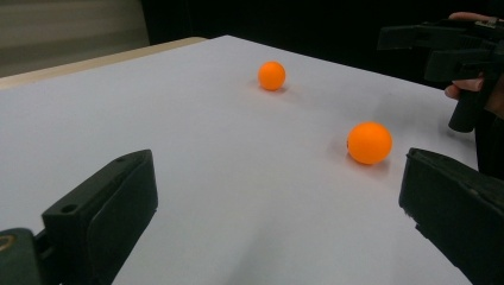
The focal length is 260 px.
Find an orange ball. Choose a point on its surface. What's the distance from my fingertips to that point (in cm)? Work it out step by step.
Where the fingertips would meet: pixel (274, 159), depth ≈ 11.4 cm
Orange ball: pixel (370, 137), depth ≈ 23.2 cm
Forward = object depth − fingertip depth = 23.2 − 11.4 = 11.8 cm
Right of the fingertips ≈ 9.7 cm
Down from the fingertips ≈ -1.3 cm
Total distance = √(forward² + right² + down²) = √(11.8² + 9.7² + (-1.3)²) = 15.3 cm
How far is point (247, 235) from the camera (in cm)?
17.9
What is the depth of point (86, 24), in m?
1.368
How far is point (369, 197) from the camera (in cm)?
21.9
